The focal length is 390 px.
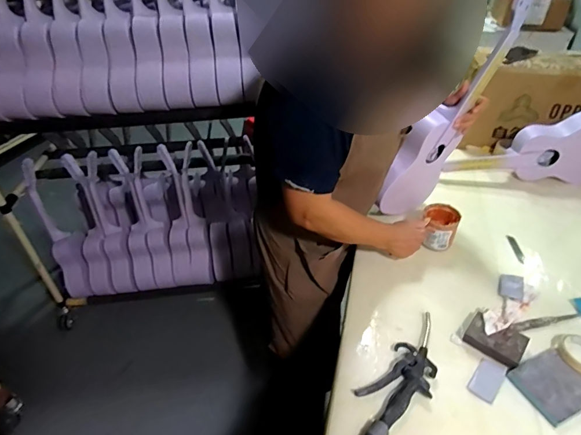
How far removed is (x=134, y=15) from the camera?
3.622 ft

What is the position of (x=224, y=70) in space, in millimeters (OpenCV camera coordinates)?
(-190, -427, 1132)

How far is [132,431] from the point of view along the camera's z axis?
4.264 feet

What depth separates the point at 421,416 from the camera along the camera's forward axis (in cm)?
61.9

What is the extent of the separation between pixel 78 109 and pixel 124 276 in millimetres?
711

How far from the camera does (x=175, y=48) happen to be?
111.2cm

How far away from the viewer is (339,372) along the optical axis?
2.249 feet

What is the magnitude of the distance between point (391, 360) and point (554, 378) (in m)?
0.268

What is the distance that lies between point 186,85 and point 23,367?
52.73 inches

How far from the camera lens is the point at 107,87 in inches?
44.87

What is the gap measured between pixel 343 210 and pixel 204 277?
99.1cm

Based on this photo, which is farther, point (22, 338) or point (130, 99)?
point (22, 338)

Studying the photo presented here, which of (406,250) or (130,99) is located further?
(130,99)

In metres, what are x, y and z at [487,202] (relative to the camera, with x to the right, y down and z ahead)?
(0.548, -0.041, 1.066)

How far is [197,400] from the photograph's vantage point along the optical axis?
4.689 feet

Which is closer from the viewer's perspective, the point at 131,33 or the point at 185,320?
the point at 131,33

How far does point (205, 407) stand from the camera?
1403 mm

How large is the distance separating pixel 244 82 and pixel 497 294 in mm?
862

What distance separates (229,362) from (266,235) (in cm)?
88.8

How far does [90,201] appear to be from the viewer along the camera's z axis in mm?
1545

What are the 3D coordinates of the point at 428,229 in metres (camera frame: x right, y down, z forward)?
(0.318, 0.027, 0.888)

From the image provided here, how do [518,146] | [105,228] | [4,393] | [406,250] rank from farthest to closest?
[105,228]
[4,393]
[518,146]
[406,250]

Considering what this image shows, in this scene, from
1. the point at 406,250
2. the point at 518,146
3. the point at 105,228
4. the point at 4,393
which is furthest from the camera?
the point at 105,228
